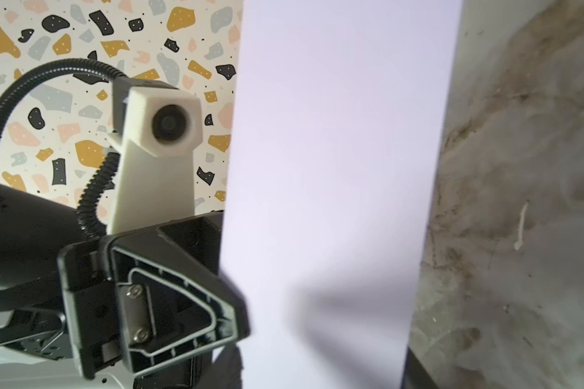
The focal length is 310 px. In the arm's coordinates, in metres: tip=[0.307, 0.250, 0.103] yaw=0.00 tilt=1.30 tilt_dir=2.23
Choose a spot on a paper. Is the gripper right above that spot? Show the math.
Paper: at (341, 97)
Going straight down, the gripper lands at: (320, 357)
Gap right in the picture ≈ 0.044 m
Gap up in the picture ≈ 0.055 m
Picture right, in the arm's axes = (cos(yaw), sin(yaw)) = (cos(0.00), sin(0.00)) = (1.000, 0.000)
Picture up, in the arm's axes = (-sin(yaw), cos(yaw)) = (0.000, 1.000)
Move = gap right * picture right + gap up * picture up = 0.044 * (1.000, 0.000) + 0.055 * (0.000, 1.000) = (0.044, 0.055) m
Target = tip + move = (0.307, 0.250) + (0.044, 0.055) = (0.351, 0.305) m
Distance to move = sqrt(0.044^2 + 0.055^2) = 0.070 m
Lined up (within 0.02 m)? 0.070 >= 0.02, so no
